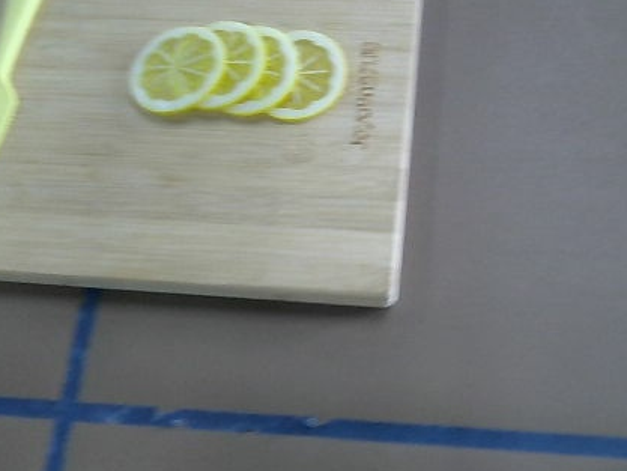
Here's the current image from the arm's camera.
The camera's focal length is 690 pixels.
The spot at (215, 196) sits 37.6 cm from the camera.
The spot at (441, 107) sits 40.1 cm from the camera.
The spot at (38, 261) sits 37.0 cm from the camera.
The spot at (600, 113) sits 39.7 cm from the camera.
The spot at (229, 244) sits 36.8 cm from the camera.
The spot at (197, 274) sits 36.4 cm from the camera.
